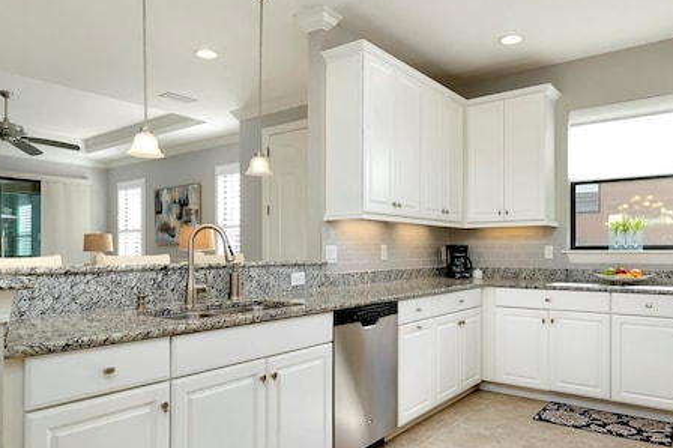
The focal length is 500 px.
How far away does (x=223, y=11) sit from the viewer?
11.1 ft

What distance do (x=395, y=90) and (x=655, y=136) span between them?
208cm

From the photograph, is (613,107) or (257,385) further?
(613,107)

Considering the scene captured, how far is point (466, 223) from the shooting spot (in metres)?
4.29

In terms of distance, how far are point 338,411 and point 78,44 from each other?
342 cm

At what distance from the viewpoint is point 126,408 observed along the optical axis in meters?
1.56

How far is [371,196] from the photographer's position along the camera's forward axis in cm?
325

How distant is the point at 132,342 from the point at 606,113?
3.91 m

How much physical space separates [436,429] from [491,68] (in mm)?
3008

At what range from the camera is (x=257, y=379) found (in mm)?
2001

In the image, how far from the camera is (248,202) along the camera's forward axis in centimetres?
564

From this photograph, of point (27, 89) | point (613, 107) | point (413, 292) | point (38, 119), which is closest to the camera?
point (413, 292)

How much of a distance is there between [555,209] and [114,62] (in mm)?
3934

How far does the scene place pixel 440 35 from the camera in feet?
12.0

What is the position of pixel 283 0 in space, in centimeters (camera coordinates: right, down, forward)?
(-33, -139, 321)

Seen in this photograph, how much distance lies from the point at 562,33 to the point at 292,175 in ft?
9.05

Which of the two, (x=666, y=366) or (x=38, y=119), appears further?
(x=38, y=119)

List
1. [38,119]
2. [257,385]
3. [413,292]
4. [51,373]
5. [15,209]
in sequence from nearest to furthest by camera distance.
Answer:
[51,373] → [257,385] → [413,292] → [38,119] → [15,209]

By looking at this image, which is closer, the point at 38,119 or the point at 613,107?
the point at 613,107

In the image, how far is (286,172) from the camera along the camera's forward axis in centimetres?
525

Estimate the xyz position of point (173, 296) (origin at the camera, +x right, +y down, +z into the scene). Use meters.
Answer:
(-0.78, 0.35, 2.39)

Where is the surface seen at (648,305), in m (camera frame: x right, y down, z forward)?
(2.04, 0.54, 3.18)

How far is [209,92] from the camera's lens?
512 cm
